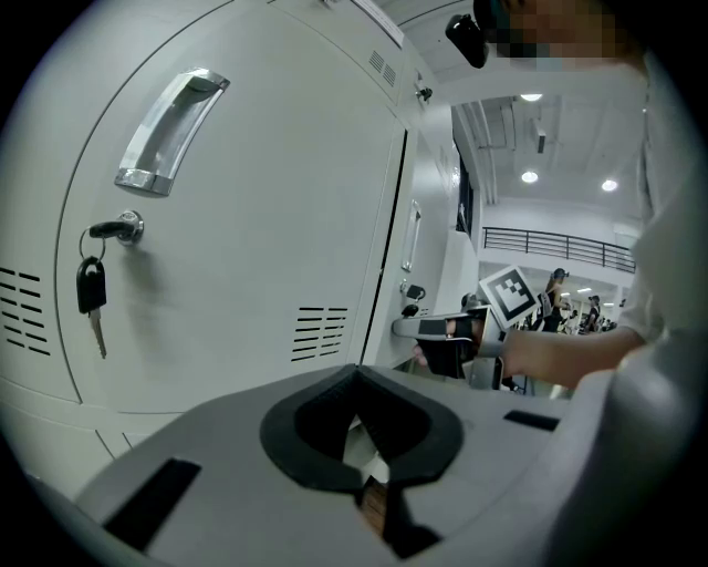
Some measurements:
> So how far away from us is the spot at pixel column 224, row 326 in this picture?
It's roughly 106 mm from the lens.
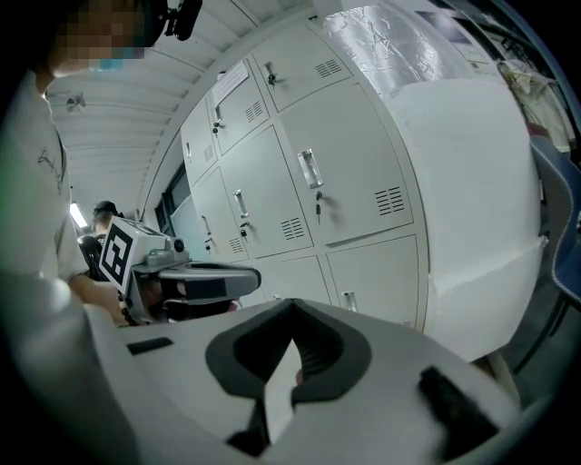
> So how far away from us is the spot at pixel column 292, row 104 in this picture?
It's roughly 339 mm from the lens.
